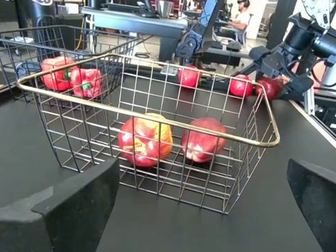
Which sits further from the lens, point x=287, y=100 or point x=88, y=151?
Point x=287, y=100
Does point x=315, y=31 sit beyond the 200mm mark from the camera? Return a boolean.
True
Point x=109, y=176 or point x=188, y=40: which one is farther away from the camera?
Point x=188, y=40
